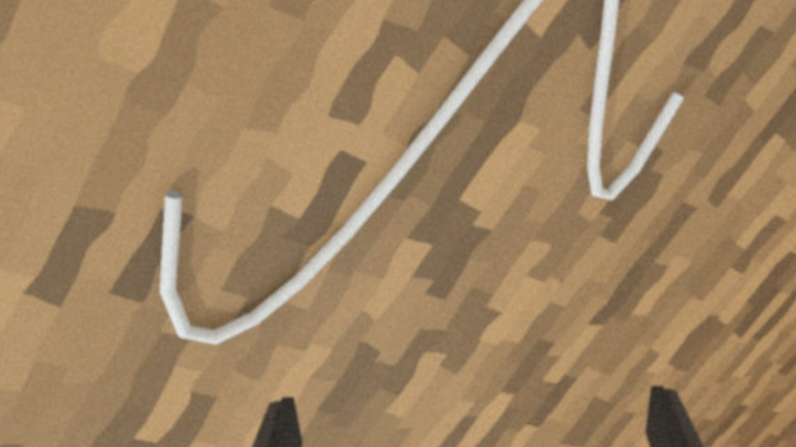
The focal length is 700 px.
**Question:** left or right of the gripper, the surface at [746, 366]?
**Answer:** I'd say right.

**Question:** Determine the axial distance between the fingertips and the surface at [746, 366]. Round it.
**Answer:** 0.20 meters more.

